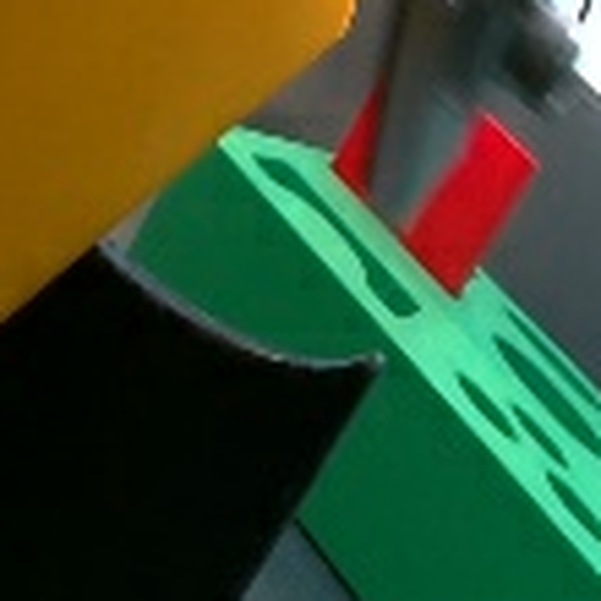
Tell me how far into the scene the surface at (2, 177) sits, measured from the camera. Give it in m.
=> Its depth is about 0.093m.
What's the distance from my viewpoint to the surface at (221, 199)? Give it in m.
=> 0.259m or so.
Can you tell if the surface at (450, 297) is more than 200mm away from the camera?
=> Yes.
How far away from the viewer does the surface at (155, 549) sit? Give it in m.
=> I'd estimate 0.123m.
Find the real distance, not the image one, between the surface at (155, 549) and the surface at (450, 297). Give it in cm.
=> The distance is about 23.6cm.
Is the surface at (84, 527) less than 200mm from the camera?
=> Yes.
